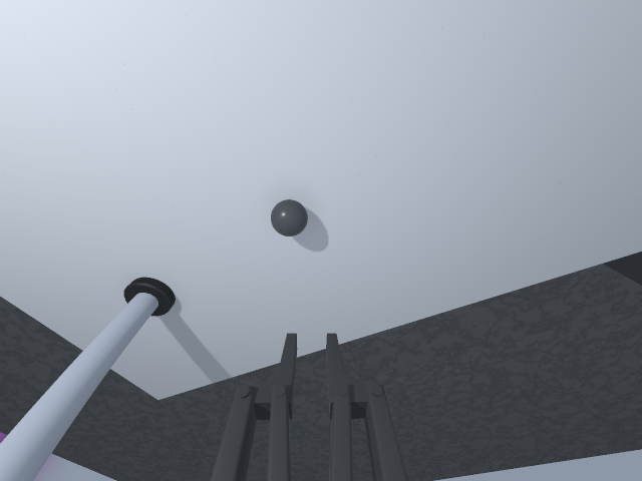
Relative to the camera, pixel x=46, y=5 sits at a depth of 27.8 cm.
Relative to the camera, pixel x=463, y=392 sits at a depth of 216.8 cm.
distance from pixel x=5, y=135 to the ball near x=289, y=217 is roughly 43.0 cm
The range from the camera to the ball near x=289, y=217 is 34.8 cm.
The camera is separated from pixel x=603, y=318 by 168.7 cm.
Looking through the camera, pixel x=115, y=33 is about 29.0 cm away.
